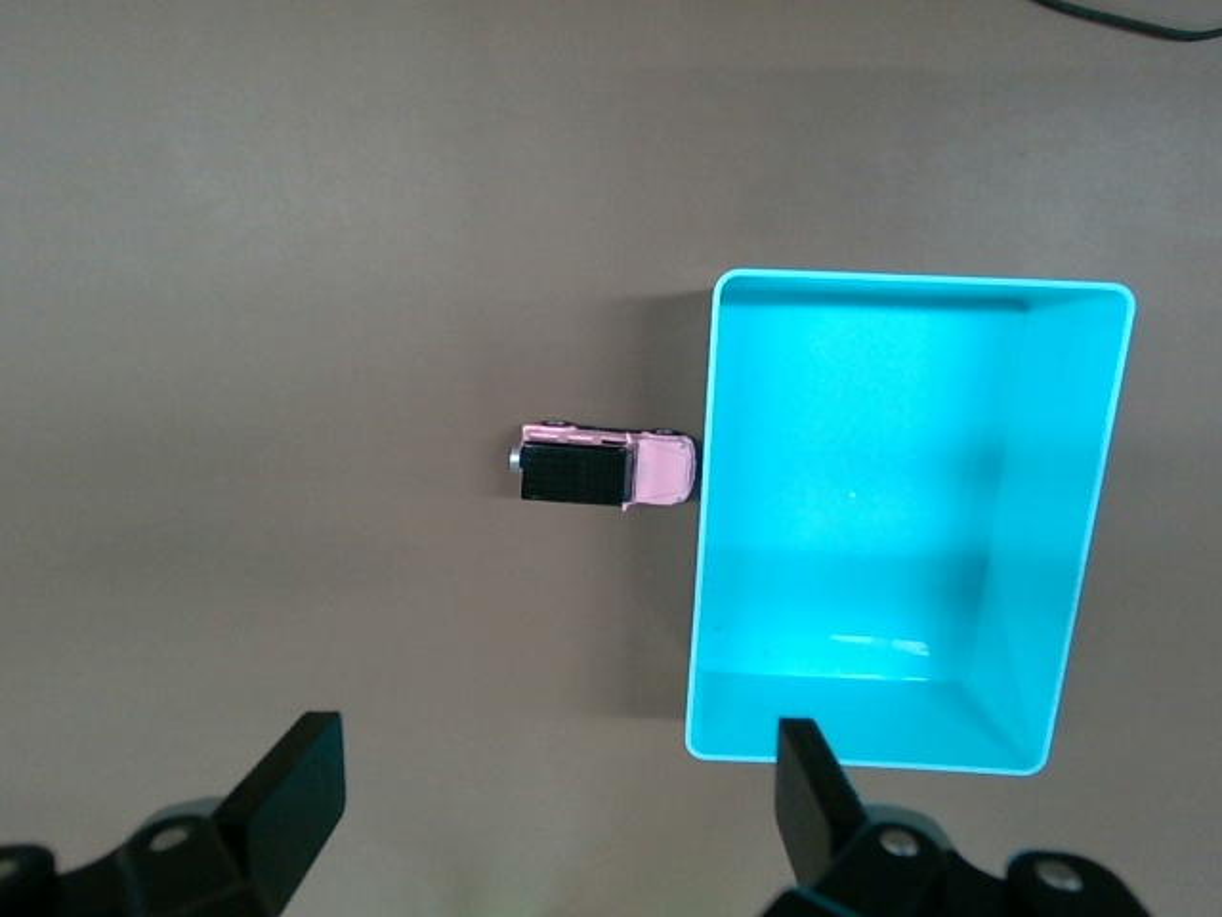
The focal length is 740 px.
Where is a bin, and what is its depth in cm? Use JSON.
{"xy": [1070, 497], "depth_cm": 44.2}
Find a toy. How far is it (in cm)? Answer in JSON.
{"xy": [598, 467], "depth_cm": 49.8}
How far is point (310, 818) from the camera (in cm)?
13.3
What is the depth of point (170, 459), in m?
0.536
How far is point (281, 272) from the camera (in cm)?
50.1
